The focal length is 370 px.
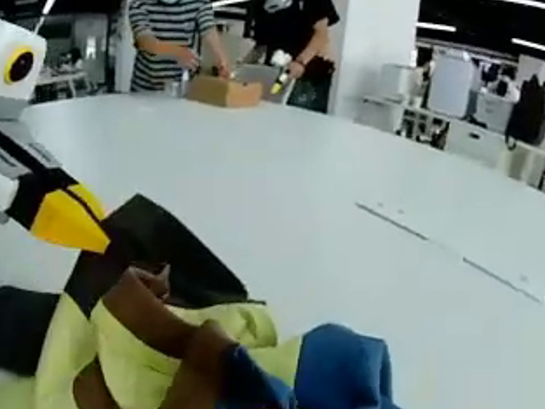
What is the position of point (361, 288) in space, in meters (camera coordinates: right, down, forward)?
(0.081, 0.075, 0.322)

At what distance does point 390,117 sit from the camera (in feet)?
9.164

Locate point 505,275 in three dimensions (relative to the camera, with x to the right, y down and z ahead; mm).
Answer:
(268, 77, 358)

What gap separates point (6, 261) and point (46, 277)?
0.067 meters

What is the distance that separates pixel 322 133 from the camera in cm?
95.5

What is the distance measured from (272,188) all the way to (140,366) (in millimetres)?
410

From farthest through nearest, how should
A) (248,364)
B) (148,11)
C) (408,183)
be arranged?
(148,11)
(408,183)
(248,364)

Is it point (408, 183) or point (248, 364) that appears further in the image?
point (408, 183)

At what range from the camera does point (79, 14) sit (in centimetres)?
464.9

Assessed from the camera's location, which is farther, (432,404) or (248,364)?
(432,404)

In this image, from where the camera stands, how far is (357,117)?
2960 millimetres

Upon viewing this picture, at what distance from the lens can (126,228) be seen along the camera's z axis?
20.7 centimetres

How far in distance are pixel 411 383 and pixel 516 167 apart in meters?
2.531

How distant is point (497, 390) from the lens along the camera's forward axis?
0.207 metres

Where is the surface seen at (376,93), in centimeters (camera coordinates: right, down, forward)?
(82.0, -89.8, 276.2)

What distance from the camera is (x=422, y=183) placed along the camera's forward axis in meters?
0.641

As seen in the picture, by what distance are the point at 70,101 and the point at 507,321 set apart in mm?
1610

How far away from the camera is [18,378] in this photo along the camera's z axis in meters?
0.180

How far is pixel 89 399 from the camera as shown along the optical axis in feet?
0.438

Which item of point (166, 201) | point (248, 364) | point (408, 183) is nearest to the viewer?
point (248, 364)

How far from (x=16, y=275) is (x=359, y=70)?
2954 millimetres

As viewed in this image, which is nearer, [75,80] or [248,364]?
[248,364]

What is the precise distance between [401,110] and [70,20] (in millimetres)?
5062
